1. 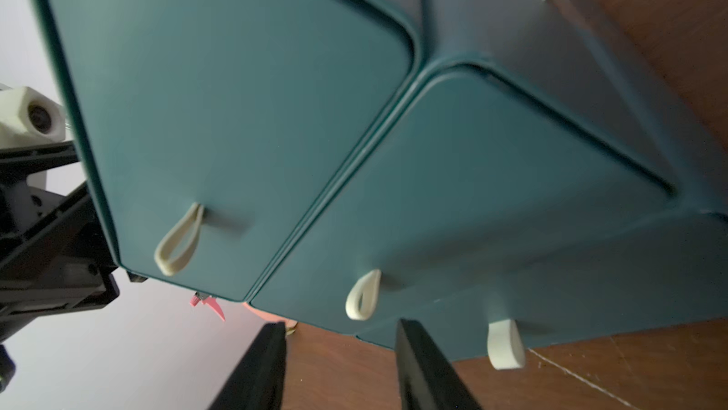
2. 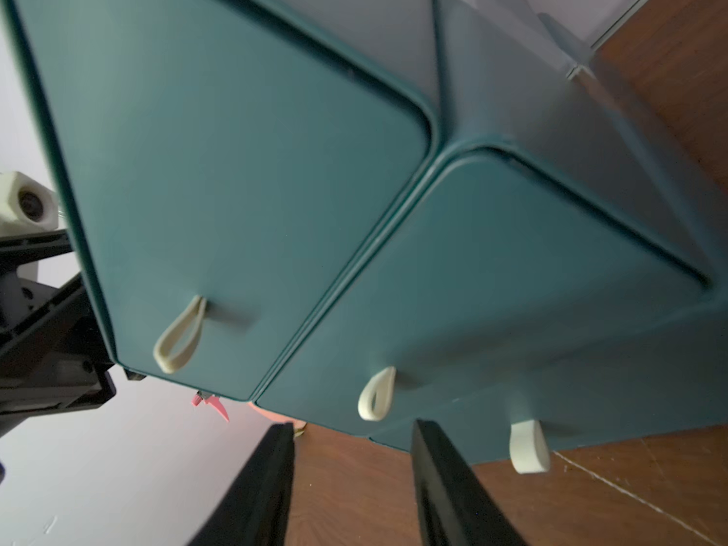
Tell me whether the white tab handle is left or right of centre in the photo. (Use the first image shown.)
Left

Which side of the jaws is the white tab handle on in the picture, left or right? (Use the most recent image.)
Left

